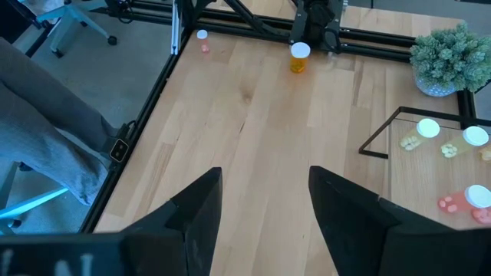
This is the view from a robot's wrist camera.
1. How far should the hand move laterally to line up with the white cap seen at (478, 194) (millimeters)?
right: 272
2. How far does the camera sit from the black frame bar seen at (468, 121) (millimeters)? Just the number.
363
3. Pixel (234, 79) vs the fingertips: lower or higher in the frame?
higher
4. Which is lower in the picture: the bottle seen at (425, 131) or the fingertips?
the fingertips
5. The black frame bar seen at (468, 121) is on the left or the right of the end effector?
right
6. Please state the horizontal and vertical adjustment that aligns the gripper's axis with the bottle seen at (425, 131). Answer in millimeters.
right: 237 / down: 55
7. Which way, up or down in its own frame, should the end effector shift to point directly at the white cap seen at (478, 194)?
down
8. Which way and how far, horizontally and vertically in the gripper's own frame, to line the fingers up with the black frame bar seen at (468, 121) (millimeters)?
right: 325 / down: 52
